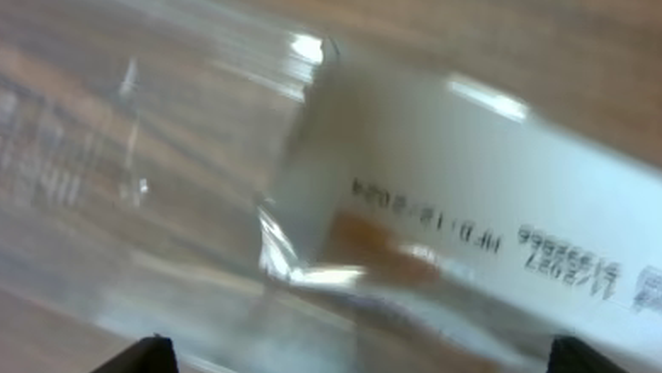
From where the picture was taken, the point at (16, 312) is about 22.3 cm away.
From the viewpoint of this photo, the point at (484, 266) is 20.7 cm away.
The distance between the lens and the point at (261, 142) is 21.0 cm.
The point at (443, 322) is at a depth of 21.1 cm.
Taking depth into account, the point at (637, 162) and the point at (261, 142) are 14.1 cm apart.
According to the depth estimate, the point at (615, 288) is 20.4 cm from the camera.
